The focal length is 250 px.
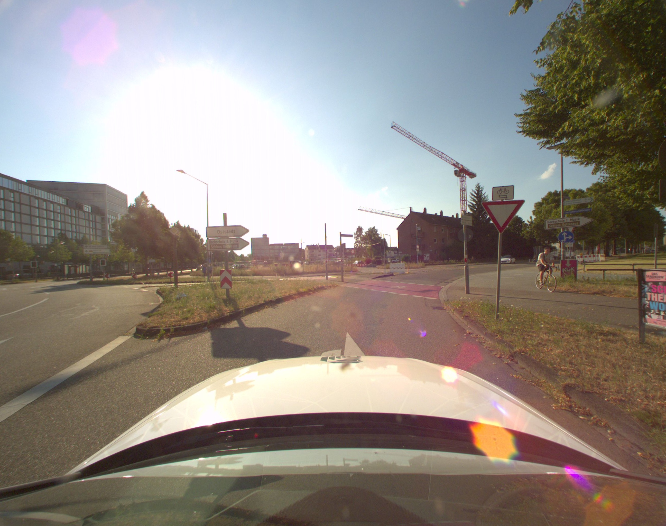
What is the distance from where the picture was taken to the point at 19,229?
73.9m

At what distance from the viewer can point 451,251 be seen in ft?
190

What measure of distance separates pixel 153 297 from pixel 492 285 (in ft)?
56.1

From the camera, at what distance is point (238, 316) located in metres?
7.16

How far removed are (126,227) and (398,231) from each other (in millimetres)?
56354

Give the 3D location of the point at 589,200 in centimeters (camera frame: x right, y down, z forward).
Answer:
(1333, -318, 1318)

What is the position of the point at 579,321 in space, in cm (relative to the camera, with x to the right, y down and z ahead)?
(469, 114, 484)

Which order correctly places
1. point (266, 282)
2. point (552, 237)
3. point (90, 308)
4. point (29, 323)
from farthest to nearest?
point (552, 237)
point (266, 282)
point (90, 308)
point (29, 323)

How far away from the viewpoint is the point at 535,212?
69984 millimetres

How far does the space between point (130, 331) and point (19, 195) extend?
115177mm

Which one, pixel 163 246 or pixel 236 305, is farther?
pixel 163 246

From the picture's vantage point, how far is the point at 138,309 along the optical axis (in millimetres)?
9088

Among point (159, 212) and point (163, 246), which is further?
point (159, 212)

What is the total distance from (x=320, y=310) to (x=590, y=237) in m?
48.4

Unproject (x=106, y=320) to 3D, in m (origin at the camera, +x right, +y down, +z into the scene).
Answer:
(-6.60, 1.68, 7.12)

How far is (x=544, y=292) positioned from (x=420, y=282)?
22.4ft

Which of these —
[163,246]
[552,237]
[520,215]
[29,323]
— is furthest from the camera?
[520,215]

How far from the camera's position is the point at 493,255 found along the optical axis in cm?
5635

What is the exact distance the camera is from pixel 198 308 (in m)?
7.43

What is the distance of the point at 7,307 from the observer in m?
10.1

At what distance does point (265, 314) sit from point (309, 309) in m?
1.34

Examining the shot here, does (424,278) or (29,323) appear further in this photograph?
(424,278)

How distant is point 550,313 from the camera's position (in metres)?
5.97
